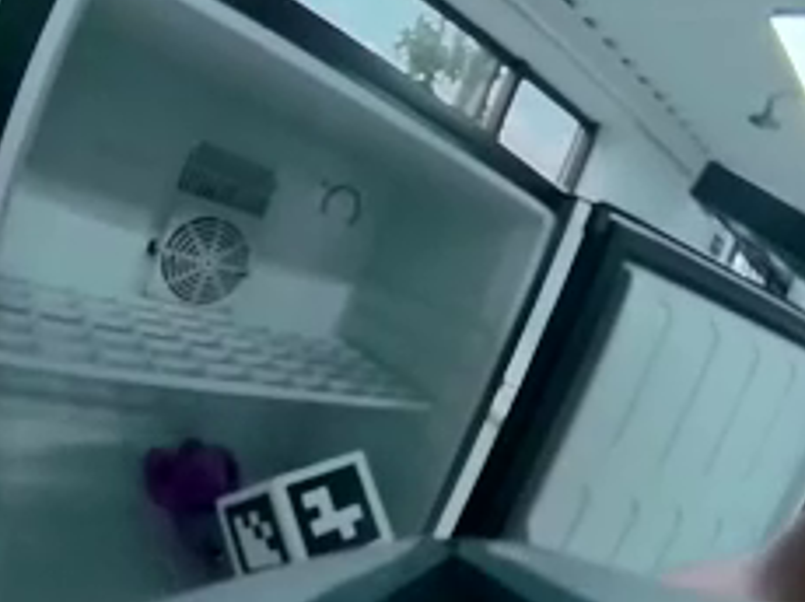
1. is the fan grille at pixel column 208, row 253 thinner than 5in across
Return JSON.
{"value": true}
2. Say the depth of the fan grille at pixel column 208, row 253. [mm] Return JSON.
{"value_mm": 434}
